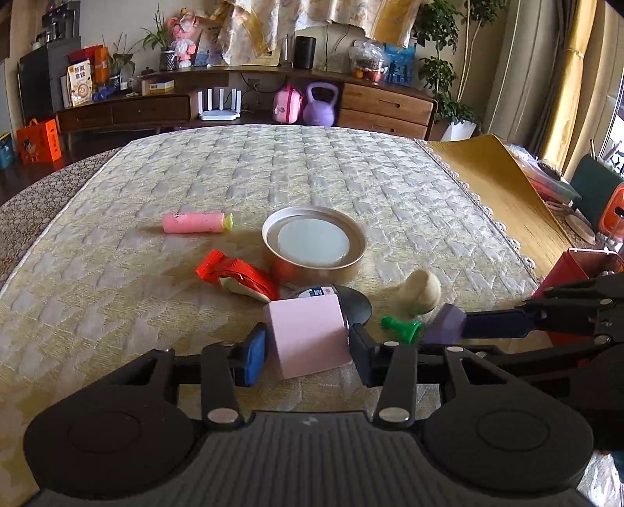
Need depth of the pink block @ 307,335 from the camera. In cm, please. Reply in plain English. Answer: The pink block @ 307,335 has a depth from the camera of 14.4 centimeters.
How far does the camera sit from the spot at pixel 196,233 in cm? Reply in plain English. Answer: Looking through the camera, the spot at pixel 196,233 is about 23.2 centimeters away.
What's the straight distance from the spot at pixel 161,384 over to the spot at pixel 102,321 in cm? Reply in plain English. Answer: The direct distance between the spot at pixel 161,384 and the spot at pixel 102,321 works out to 13.2 centimeters.
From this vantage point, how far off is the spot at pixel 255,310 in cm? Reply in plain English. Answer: The depth of the spot at pixel 255,310 is 18.2 centimeters.
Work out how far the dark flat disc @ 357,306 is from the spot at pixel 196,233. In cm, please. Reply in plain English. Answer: The direct distance between the dark flat disc @ 357,306 and the spot at pixel 196,233 works out to 14.5 centimeters.
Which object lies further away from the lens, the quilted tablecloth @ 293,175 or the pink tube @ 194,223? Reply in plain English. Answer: Looking at the quilted tablecloth @ 293,175 and the pink tube @ 194,223, the one further back is the quilted tablecloth.
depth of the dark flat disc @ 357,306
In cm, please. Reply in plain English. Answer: Measured from the camera, the dark flat disc @ 357,306 is 17.8 centimeters away.
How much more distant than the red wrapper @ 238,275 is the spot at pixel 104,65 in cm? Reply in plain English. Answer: The depth of the spot at pixel 104,65 exceeds that of the red wrapper @ 238,275 by 115.7 centimeters.
